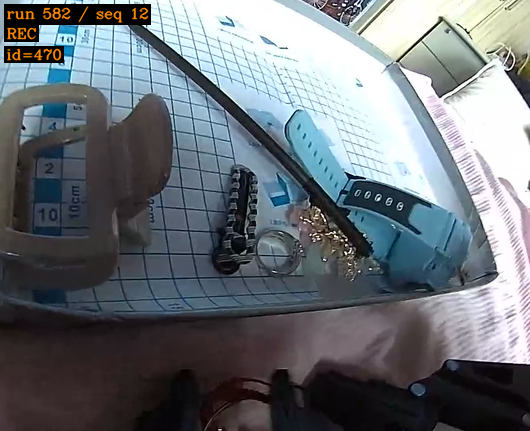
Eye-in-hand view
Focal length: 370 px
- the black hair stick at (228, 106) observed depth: 6.6 in
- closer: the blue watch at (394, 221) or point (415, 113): the blue watch at (394, 221)
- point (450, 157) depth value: 12.2 in
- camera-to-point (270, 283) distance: 5.8 in
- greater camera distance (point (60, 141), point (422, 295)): point (422, 295)
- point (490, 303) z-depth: 10.9 in
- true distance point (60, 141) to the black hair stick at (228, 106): 3.2 in
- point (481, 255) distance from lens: 10.7 in
